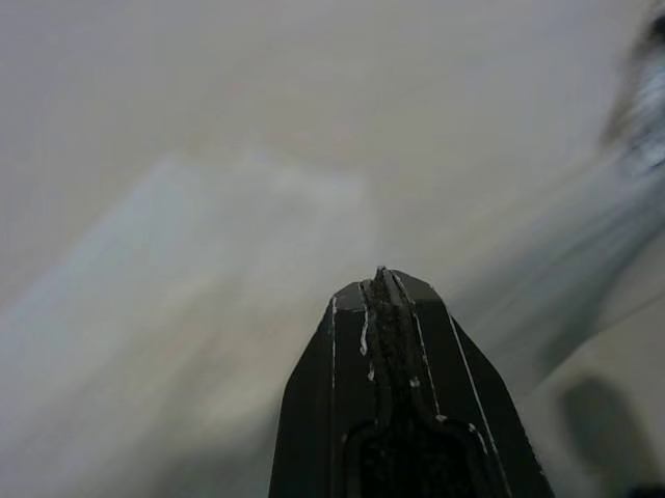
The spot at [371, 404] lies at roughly six centimetres from the camera.
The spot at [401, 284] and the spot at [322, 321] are two centimetres apart.
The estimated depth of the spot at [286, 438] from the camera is six centimetres.
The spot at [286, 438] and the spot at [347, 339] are two centimetres apart.
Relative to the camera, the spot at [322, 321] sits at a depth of eight centimetres.
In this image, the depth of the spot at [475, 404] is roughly six centimetres.
